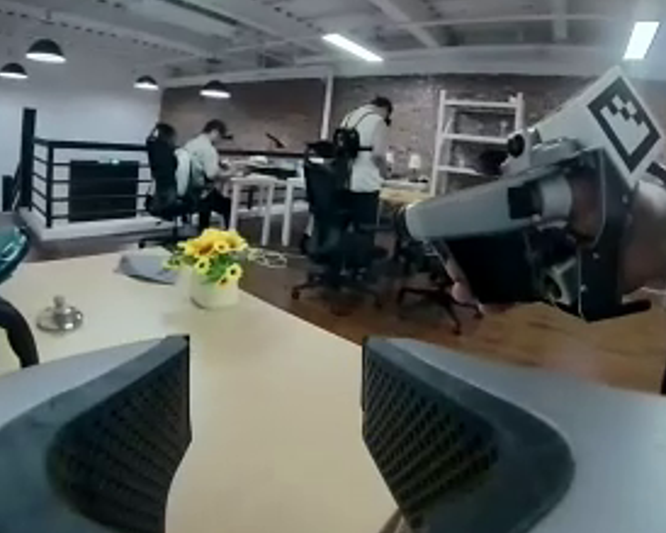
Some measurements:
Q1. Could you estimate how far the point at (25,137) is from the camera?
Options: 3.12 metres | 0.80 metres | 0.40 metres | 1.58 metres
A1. 3.12 metres

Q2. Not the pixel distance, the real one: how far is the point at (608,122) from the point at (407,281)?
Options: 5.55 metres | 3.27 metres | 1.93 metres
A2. 3.27 metres

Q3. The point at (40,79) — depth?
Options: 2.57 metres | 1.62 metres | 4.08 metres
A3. 4.08 metres

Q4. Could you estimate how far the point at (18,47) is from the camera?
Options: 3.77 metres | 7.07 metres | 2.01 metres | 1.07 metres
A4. 3.77 metres

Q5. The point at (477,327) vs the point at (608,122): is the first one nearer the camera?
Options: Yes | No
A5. No

